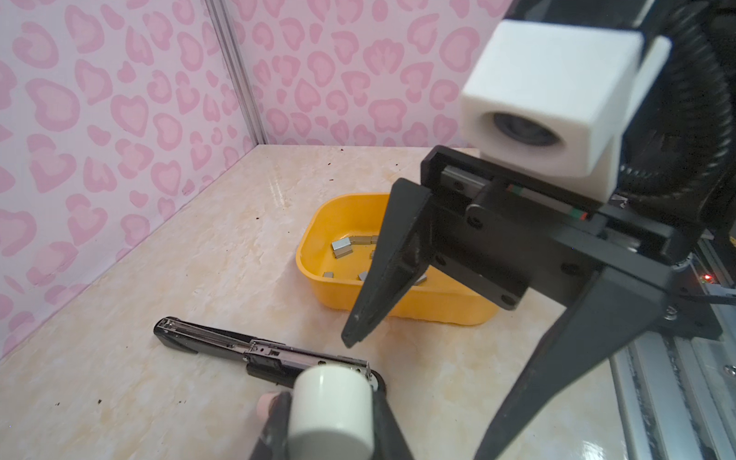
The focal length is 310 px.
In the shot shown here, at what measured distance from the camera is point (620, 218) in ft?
0.43

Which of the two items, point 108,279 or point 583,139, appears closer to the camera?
point 583,139

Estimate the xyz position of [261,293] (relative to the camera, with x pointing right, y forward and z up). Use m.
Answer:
(-0.152, 0.418, -0.084)

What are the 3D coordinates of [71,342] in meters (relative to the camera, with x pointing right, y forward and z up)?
(-0.418, 0.383, -0.149)

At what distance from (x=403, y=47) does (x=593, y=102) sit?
0.66 meters

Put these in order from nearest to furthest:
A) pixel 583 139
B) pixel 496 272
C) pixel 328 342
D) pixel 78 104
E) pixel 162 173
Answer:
pixel 583 139 → pixel 496 272 → pixel 328 342 → pixel 78 104 → pixel 162 173

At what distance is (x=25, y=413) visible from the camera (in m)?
0.31

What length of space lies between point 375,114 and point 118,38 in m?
0.53

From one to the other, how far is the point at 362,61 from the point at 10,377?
77.6 cm

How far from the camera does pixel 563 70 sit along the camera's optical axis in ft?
0.25

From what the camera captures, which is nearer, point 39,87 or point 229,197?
point 39,87

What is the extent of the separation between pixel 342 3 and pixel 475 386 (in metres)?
0.67

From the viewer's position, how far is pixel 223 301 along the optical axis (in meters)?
0.41

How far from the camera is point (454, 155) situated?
0.539 ft

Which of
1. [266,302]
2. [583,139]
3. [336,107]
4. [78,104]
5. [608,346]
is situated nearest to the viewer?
[583,139]

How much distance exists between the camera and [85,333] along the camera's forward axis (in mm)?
393

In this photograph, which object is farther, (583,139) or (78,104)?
(78,104)

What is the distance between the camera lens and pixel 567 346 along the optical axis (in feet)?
0.38

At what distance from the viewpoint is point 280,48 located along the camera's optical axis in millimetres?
716

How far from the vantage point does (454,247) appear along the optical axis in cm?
18.6

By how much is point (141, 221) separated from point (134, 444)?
0.43 m

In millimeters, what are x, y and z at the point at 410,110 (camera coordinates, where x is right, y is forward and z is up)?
(91, 717, 251)

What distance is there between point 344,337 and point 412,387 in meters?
0.20
